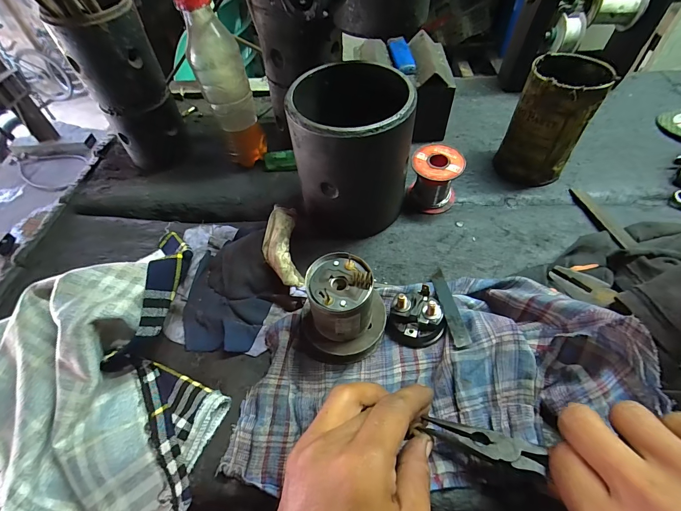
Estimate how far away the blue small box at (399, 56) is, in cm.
42.1
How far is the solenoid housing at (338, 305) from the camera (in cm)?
27.1
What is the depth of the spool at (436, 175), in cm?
36.5
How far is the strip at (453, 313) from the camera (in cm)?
29.2
